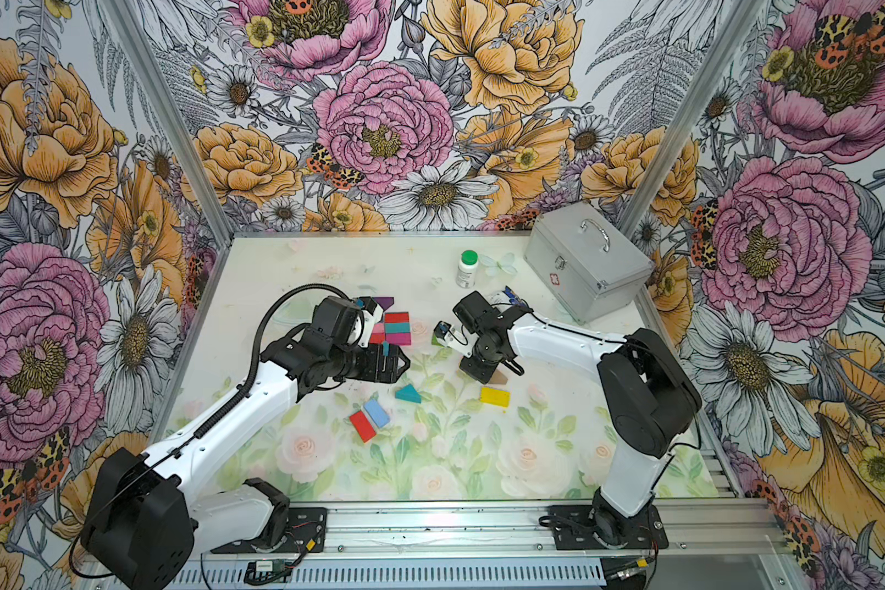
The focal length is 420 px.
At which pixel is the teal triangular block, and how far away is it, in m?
(408, 392), 0.911 m
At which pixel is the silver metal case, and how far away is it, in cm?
(568, 249), 99.5 cm
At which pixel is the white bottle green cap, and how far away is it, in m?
(465, 275), 1.078 m
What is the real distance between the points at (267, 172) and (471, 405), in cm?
78.1
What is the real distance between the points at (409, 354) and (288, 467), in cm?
34.7
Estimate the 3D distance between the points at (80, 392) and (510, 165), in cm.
103.7
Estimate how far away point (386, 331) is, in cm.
101.0
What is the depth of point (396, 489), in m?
0.805
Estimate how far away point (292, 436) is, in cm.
86.9
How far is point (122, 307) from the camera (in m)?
0.828
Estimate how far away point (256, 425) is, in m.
0.512
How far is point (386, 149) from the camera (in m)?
1.060
